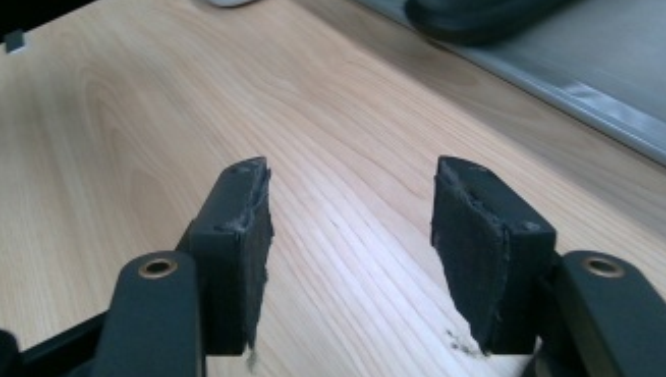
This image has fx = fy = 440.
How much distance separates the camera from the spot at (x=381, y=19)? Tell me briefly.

Maybe 37.3 cm.

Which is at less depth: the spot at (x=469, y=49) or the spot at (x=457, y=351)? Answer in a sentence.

The spot at (x=457, y=351) is closest.

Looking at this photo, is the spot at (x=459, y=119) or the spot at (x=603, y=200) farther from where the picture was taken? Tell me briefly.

The spot at (x=459, y=119), by depth.

